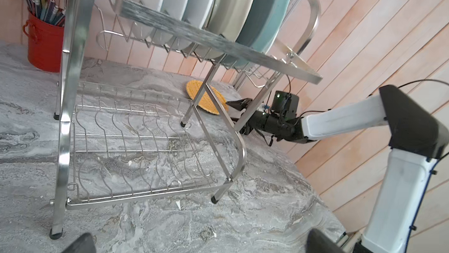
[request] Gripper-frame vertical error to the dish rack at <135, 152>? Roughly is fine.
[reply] Down 188 mm.
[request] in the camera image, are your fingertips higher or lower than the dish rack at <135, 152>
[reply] Lower.
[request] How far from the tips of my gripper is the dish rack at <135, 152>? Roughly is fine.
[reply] 416 mm.
